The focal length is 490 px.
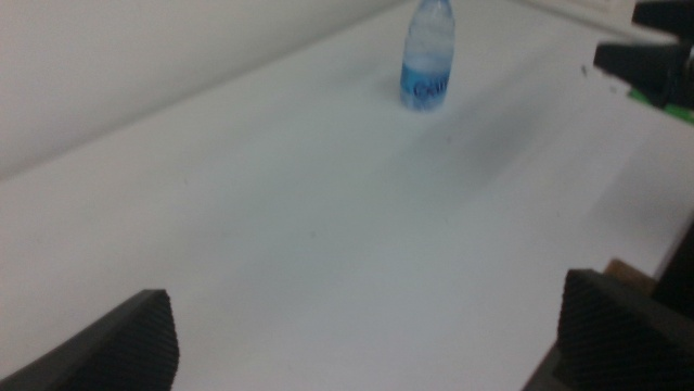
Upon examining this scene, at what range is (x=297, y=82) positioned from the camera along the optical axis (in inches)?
28.29

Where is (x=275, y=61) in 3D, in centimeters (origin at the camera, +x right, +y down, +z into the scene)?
(-11.8, -21.2, 75.9)

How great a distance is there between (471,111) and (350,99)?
0.168 metres

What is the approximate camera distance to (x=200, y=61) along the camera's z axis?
70.6cm

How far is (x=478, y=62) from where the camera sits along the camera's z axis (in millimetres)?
767

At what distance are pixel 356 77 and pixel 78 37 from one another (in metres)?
0.360

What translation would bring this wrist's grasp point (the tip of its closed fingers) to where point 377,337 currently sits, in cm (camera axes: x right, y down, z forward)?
(1.9, 9.5, 31.8)

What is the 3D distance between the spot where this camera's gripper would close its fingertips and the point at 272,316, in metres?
0.349

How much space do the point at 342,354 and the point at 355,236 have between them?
133 mm

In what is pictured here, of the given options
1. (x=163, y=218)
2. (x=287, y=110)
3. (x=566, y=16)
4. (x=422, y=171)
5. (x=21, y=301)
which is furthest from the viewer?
(x=566, y=16)

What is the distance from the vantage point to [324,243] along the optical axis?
509 mm

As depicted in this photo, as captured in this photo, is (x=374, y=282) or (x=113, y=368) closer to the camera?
(x=113, y=368)

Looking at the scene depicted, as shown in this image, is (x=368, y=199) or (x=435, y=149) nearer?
(x=368, y=199)

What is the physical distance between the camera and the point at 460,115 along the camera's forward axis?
0.671 m

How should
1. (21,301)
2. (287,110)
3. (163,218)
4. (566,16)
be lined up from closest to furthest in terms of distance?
(21,301), (163,218), (287,110), (566,16)

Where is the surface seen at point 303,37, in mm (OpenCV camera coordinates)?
(-82, -267, 816)

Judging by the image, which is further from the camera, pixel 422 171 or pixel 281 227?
pixel 422 171

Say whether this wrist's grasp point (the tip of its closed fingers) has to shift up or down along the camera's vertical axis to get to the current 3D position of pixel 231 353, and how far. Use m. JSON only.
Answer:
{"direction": "down", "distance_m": 0.105}

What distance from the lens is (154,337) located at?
109 mm

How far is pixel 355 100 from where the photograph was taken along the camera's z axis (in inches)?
27.18

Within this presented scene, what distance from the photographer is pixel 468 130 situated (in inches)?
25.45

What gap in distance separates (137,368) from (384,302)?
0.374 meters

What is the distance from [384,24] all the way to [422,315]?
56.7cm

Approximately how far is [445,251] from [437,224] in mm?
38

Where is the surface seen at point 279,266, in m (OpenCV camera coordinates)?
(-0.073, 0.068, 0.488)

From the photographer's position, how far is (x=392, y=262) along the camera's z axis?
1.624ft

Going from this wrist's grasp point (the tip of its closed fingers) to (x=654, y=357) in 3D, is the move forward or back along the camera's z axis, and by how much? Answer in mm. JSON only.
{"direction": "back", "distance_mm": 34}
